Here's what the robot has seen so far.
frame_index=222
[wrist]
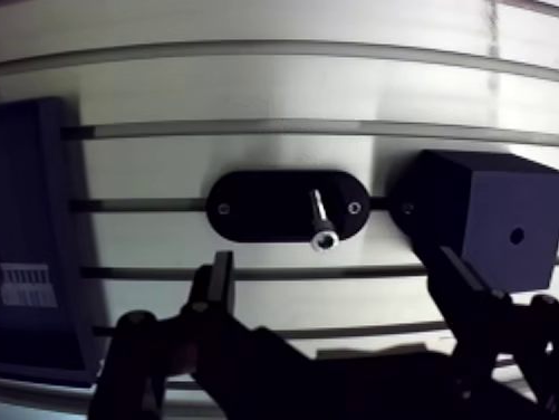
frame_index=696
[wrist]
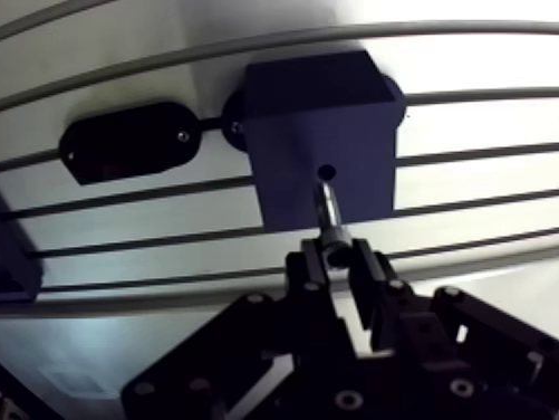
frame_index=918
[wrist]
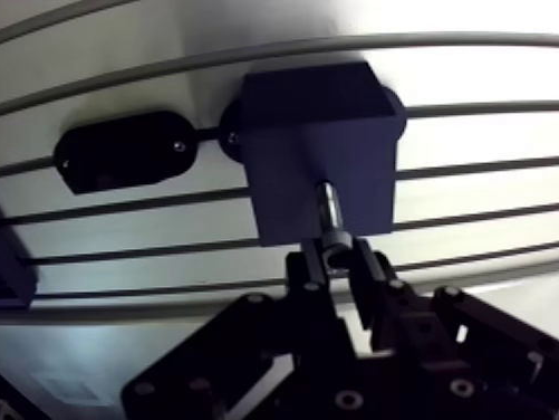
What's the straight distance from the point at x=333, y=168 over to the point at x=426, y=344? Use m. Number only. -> 0.119
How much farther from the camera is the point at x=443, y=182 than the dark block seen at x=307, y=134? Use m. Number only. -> 0.108
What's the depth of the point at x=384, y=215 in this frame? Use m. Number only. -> 0.225
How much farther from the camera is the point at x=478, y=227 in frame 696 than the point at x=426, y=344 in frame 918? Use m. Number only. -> 0.246
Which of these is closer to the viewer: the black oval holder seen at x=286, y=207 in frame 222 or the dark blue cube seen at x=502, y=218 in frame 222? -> dark blue cube
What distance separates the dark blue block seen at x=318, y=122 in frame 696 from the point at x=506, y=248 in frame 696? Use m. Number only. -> 0.273
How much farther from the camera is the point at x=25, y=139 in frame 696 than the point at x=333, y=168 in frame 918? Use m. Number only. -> 0.066
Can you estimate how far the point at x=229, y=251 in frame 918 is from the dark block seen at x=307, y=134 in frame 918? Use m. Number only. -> 0.170
